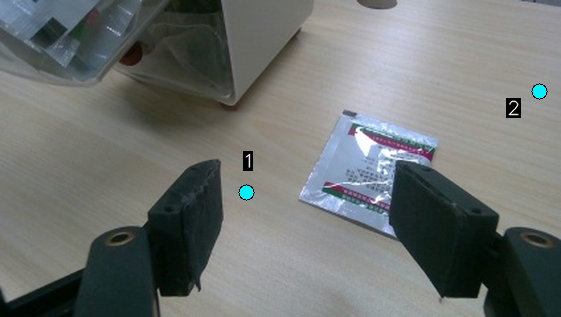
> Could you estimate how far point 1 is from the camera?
~179 millimetres.
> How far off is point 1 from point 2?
~259 millimetres.
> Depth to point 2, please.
~241 millimetres.
